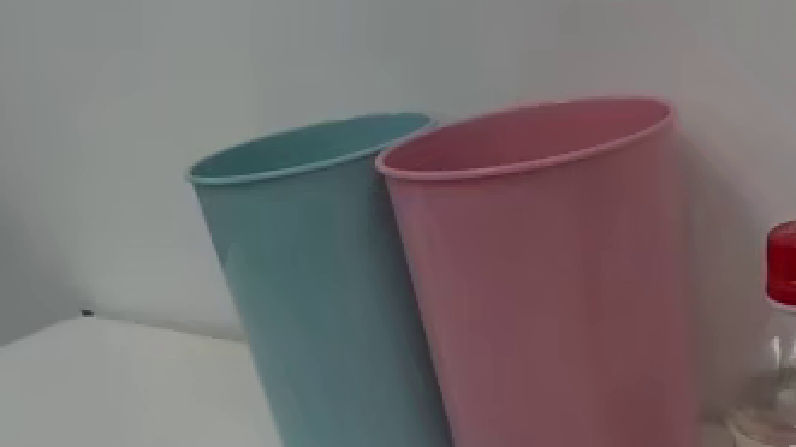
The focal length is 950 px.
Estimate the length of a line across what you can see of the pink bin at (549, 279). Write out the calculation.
Actual span ≈ 14.4 cm
Opposite edges: (433, 359), (685, 290)
Span in the image = √((685 − 433)² + (359 − 290)²) = 261 px
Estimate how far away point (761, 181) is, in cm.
53.7
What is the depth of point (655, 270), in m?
0.490
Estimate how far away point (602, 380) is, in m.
0.495
